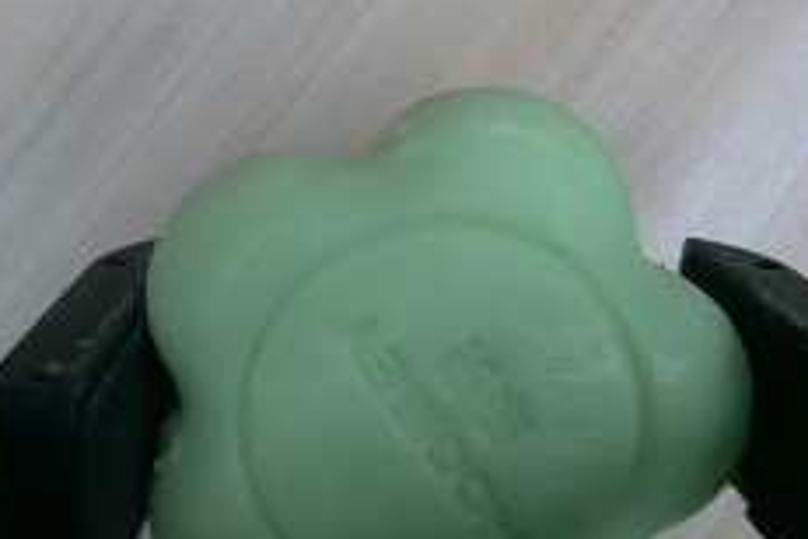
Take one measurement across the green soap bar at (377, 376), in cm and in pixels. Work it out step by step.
True size ≈ 5.8 cm
Endpoints: (176, 376), (746, 376)
Size in pixels = 746 − 176 = 570 px
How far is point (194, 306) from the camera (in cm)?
7.3
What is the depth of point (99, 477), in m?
0.070
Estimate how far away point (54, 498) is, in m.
0.068
